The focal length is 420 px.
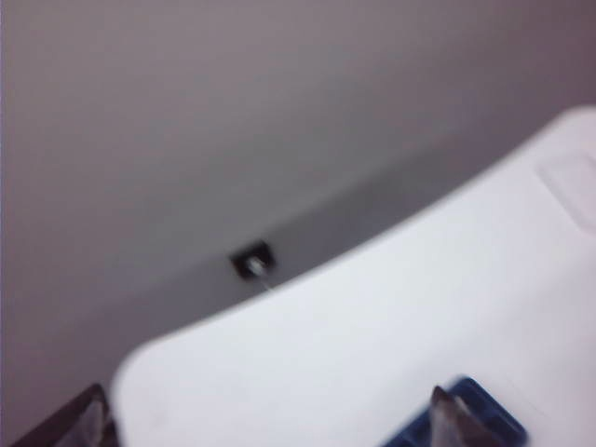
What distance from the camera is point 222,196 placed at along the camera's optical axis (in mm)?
785

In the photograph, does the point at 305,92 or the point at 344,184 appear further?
the point at 344,184

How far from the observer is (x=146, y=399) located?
423 millimetres

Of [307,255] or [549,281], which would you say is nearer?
[549,281]

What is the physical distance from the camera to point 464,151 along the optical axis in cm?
103.2

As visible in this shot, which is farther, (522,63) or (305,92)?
(522,63)

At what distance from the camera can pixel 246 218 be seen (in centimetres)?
85.8

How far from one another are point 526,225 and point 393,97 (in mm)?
440

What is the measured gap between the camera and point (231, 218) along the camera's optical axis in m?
0.835

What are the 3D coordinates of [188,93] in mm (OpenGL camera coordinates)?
(-174, 195, -630)

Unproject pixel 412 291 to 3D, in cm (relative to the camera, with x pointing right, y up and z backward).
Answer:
(11.2, -7.1, -44.8)

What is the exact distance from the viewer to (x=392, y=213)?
106.2 centimetres

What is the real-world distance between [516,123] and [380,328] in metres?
0.843

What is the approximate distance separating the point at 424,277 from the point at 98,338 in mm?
730

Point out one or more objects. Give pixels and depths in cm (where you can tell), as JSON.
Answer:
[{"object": "tray", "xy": [484, 421]}, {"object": "small dark fitting", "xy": [252, 260], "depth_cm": 95.8}]

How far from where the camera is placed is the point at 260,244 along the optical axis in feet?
3.050

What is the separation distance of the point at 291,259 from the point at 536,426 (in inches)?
28.31

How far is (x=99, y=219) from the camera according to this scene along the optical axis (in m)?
0.699
